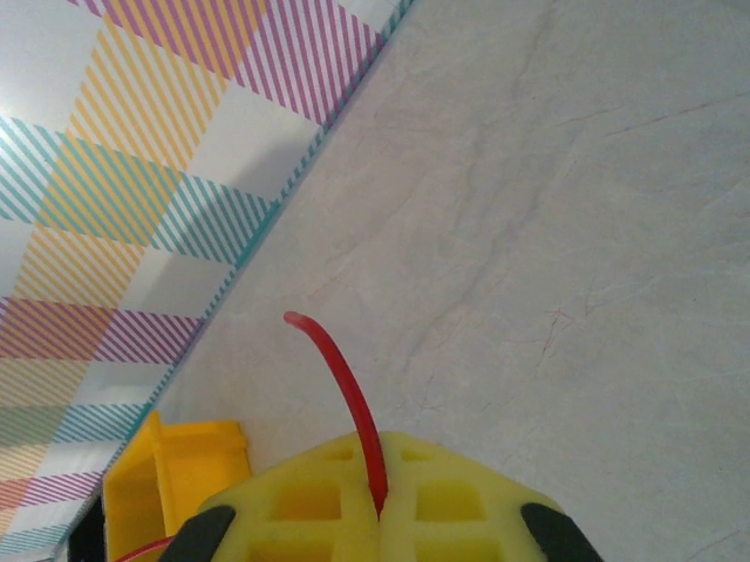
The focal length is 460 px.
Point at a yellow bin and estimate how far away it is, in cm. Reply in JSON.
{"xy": [172, 467], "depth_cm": 34.1}
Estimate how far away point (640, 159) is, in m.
0.206
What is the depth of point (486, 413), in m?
0.243
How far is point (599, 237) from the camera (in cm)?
21.5
